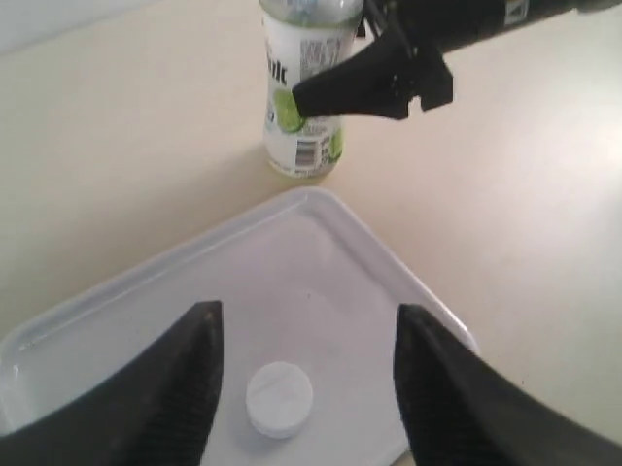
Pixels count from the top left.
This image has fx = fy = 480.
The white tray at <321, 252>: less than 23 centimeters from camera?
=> no
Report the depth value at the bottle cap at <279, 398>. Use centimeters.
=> roughly 26.8 centimeters
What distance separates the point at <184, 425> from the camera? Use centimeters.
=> roughly 8.8 centimeters
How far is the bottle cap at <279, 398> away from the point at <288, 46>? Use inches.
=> roughly 8.0 inches
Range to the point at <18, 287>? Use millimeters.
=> roughly 309 millimeters
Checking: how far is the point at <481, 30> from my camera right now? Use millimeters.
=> roughly 277 millimeters
